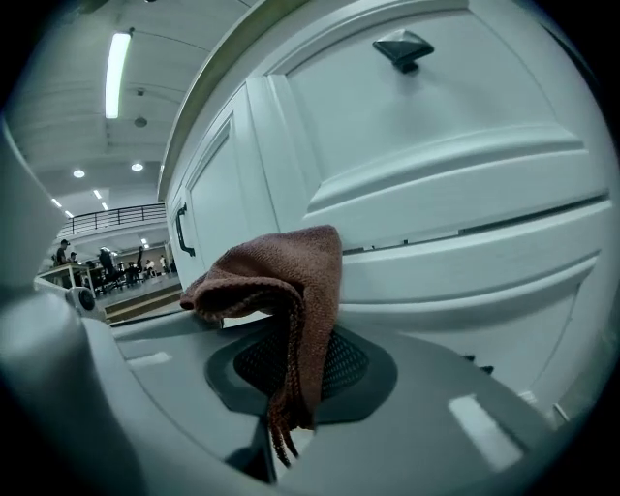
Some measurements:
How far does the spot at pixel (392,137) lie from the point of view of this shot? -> around 7.3 cm
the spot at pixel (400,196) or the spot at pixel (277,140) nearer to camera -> the spot at pixel (400,196)
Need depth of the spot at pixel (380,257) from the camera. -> around 8.4 cm
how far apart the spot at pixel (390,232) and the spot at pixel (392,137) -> around 6.1 cm
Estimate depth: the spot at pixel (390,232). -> around 8.1 cm
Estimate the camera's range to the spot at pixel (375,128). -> around 7.6 cm
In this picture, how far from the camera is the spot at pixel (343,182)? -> around 9.3 cm
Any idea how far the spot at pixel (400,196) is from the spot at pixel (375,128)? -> around 4.9 cm
